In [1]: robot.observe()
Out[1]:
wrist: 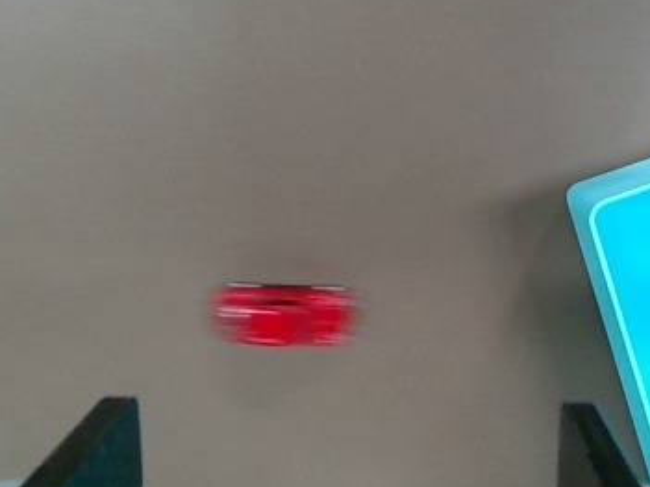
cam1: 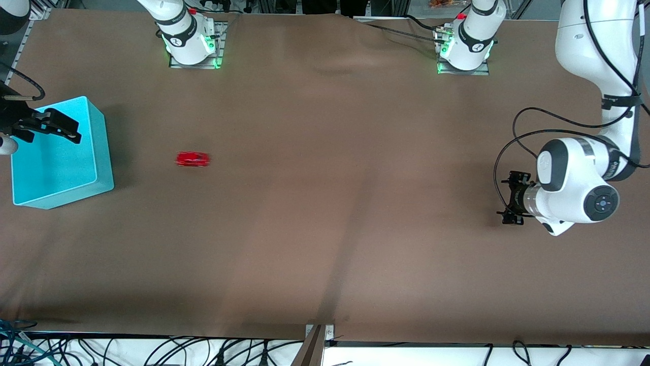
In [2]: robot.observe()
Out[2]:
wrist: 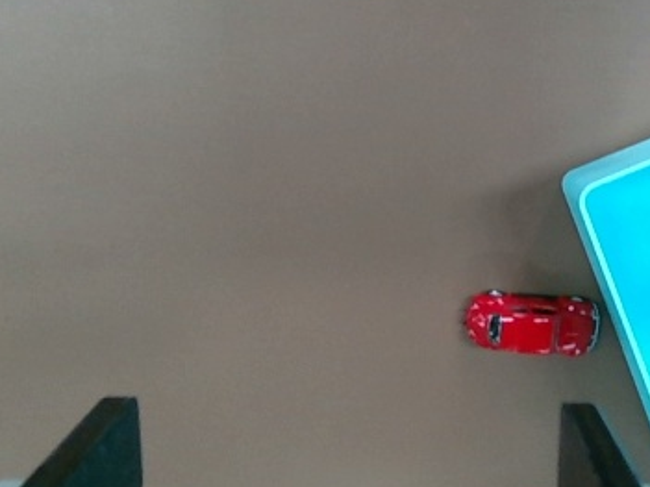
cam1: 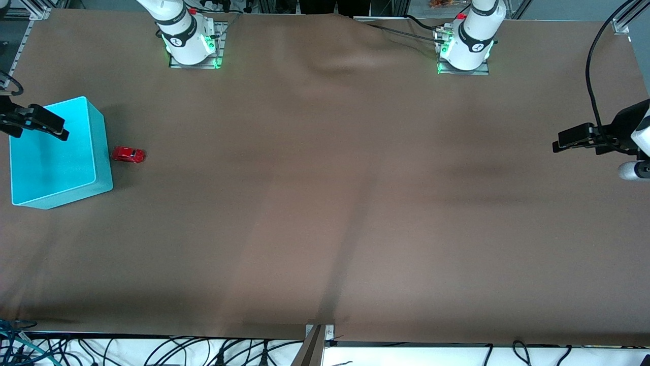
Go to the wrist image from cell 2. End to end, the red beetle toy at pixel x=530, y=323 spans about 112 mm.
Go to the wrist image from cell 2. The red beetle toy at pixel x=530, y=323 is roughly 47 mm across.
